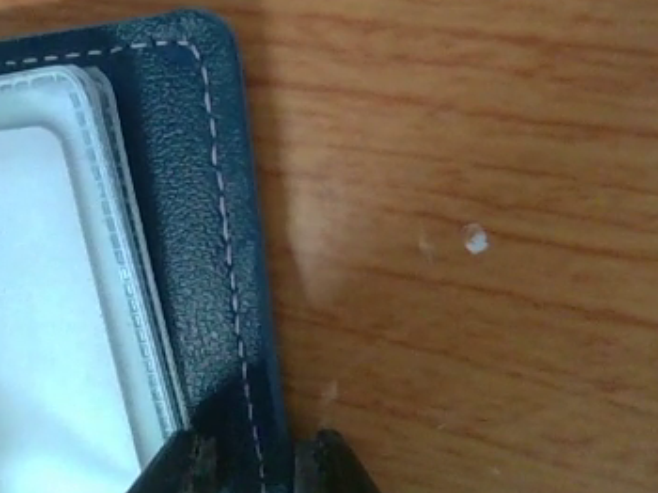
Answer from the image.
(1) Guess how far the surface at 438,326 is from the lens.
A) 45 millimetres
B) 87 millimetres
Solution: B) 87 millimetres
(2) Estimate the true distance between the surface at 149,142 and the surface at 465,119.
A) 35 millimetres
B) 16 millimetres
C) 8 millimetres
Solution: A) 35 millimetres
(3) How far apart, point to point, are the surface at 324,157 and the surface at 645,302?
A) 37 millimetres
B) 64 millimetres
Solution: A) 37 millimetres
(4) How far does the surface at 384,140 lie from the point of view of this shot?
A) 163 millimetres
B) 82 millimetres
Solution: B) 82 millimetres
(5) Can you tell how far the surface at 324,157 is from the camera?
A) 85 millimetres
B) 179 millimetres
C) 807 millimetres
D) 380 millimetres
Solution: A) 85 millimetres
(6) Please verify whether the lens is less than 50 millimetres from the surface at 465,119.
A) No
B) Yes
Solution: A) No
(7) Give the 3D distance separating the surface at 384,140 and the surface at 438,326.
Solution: 23 millimetres
